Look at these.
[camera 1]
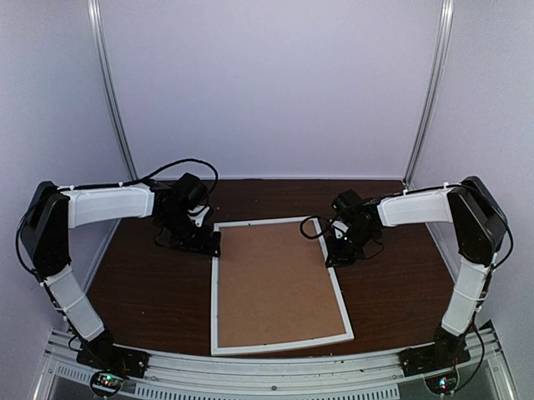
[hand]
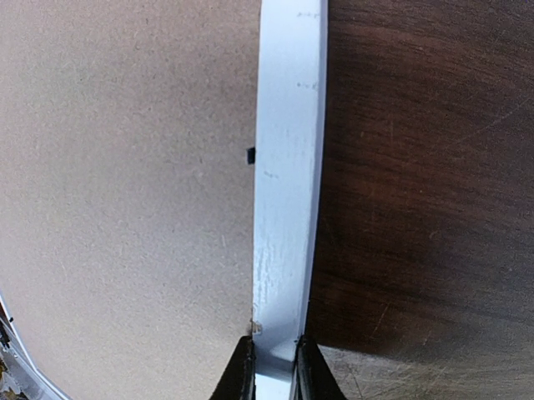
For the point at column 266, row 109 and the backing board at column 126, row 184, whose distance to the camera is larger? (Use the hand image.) backing board at column 126, row 184
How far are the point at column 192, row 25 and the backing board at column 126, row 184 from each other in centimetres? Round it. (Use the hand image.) 6
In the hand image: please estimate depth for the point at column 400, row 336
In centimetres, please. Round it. 8
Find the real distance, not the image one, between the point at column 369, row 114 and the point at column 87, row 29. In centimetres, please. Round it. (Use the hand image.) 12
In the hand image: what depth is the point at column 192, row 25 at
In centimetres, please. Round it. 8
